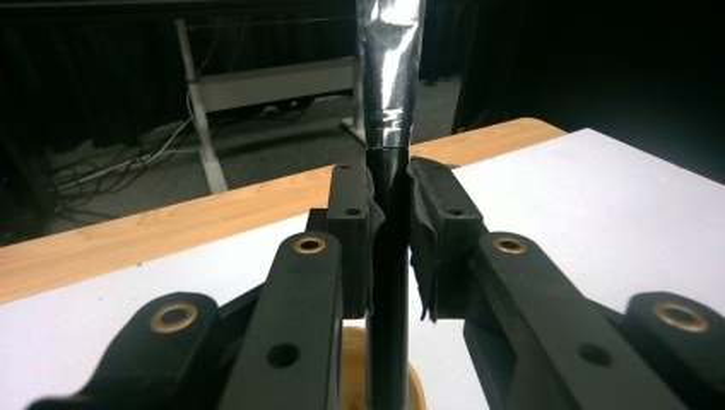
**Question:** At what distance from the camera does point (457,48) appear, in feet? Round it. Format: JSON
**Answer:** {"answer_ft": 8}

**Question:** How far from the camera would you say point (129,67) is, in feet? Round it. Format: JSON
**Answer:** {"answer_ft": 5}

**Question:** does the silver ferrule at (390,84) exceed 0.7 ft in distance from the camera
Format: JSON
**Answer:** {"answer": false}

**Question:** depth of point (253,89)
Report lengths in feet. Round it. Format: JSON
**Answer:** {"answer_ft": 5}

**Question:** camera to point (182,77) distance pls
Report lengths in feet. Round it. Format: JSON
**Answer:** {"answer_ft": 6}

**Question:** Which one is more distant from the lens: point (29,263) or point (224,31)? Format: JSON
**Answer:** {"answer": "point (224,31)"}

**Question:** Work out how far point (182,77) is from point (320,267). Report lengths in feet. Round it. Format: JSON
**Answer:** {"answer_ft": 7}

